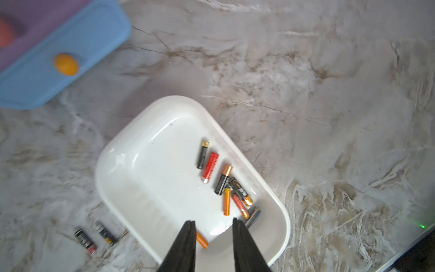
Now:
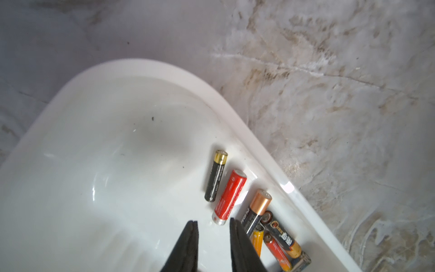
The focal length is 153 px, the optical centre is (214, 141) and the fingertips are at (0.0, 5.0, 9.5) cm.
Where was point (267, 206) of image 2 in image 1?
[231, 170]
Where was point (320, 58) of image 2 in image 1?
[250, 98]
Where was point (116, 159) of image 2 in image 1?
[148, 146]
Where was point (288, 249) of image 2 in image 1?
[244, 199]
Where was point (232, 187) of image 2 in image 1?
[211, 159]
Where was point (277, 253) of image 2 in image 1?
[238, 203]
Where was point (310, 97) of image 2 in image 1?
[248, 115]
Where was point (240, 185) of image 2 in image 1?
[216, 158]
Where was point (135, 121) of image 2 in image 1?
[161, 126]
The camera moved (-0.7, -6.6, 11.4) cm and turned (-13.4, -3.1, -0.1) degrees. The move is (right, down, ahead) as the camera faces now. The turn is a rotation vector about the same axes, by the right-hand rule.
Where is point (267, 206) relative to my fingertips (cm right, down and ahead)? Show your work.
Match in image 1: (231, 170)
Lens distortion: small
With the camera's turn undone = (231, 170) rotated by (13.4, 3.1, 0.1) degrees = (239, 134)
Shift in y = 134 - 206 = -72 px
Pixels from centre = 134 - 141 = -7 px
Depth = (focal length × move down - pixels from centre × move ahead) / shift = (153 × (-6.6) - (-7) × 11.4) / (-72) = (-1009.8 - (-79.8)) / (-72) = -930 / (-72) = 12.9 cm
Right of the camera ≈ 4.4 cm
Down from the camera ≈ 5.1 cm
From the fingertips = (right, down, depth) - fingertips = (4.4, 5.1, 12.9) - (0.0, 5.0, 9.5) = (4.4, 0.1, 3.4) cm
Between the fingers? no
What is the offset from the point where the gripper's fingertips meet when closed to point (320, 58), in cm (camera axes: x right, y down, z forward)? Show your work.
Match in image 1: (250, 98)
Lens distortion: small
With the camera's turn undone = (250, 98) rotated by (13.4, 3.1, 0.1) degrees = (263, 55)
Shift in x = 263 - 320 = -57 px
Pixels from centre = 263 - 214 = 49 px
Depth = (focal length × move right - pixels from centre × move ahead) / shift = (153 × (-0.7) - 49 × 11.4) / (-57) = (-107.1 - 558.6) / (-57) = -665.7 / (-57) = 11.7 cm
Right of the camera ≈ 8.1 cm
Down from the camera ≈ -6.0 cm
From the fingertips = (right, down, depth) - fingertips = (8.1, -6.0, 11.7) - (0.0, 5.0, 9.5) = (8.1, -11.0, 2.2) cm
Between the fingers? no
